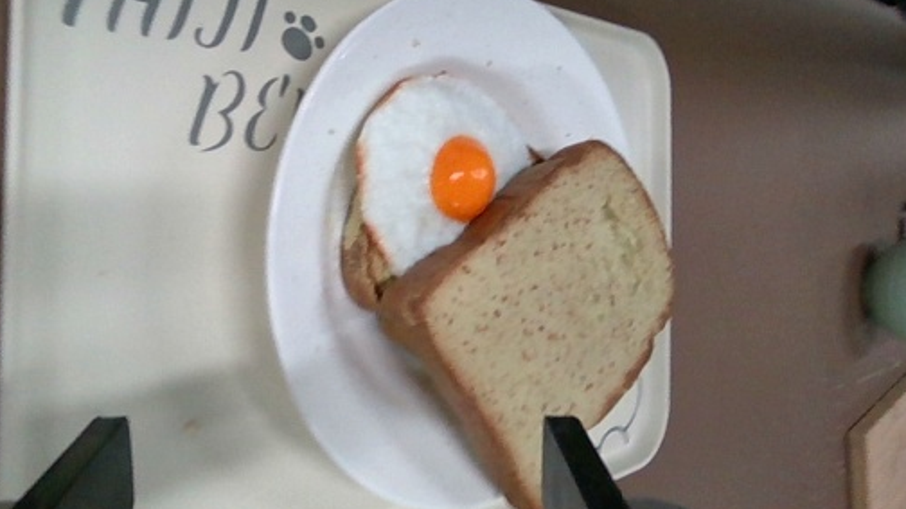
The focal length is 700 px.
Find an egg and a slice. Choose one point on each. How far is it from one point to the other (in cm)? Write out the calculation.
Egg: pixel (439, 146), depth ≈ 29.4 cm
Slice: pixel (531, 321), depth ≈ 29.1 cm
Offset across the image ≈ 8.2 cm
Depth offset = 29.4 − 29.1 = 0.3 cm
Straight-line distance = √(offset across the image² + depth offset²) = √(8.2² + 0.3²) = 8.2 cm
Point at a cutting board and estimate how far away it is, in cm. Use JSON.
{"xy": [894, 439], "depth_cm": 70.3}
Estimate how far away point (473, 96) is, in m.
0.317
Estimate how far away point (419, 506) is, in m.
0.284
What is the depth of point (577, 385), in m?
0.305
